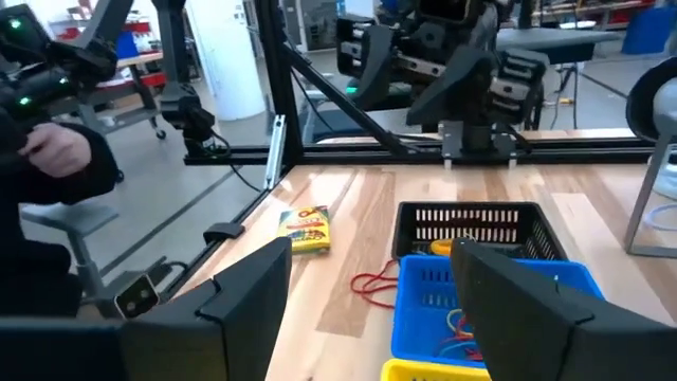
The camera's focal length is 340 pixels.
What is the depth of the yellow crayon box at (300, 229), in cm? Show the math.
True span ≈ 7.3 cm
Edge pixels: (278, 229), (329, 229)
Span in the image = 329 − 278 = 51 px
Distance = focal length × true span / span in the image = 340 × 7.3 / 51 = 48.7 cm
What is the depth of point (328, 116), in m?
0.832
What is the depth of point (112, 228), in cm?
235.1
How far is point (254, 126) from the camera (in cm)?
389.9
